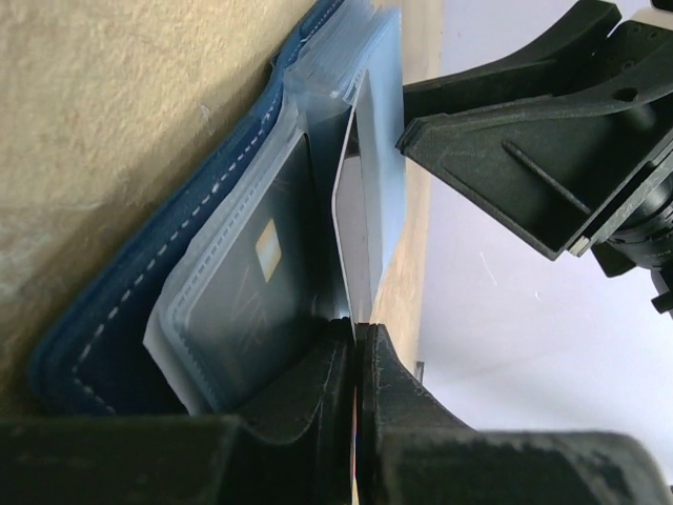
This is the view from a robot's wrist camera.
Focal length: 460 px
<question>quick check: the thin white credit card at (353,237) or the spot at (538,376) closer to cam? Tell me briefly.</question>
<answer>The thin white credit card at (353,237) is closest.</answer>
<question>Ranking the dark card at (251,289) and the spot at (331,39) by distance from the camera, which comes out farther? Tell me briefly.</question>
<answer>The spot at (331,39) is the more distant one.</answer>
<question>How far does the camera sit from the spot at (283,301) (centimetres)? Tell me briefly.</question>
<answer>Depth: 10.5 centimetres.</answer>
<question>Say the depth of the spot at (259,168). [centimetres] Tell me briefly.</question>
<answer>Approximately 9.2 centimetres.</answer>
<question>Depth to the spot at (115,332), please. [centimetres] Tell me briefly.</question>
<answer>Maybe 6.6 centimetres.</answer>
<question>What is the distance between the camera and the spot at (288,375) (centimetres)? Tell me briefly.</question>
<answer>It's about 9.5 centimetres away.</answer>
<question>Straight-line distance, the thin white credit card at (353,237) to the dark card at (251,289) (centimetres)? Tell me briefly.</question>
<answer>Just about 4.7 centimetres.</answer>
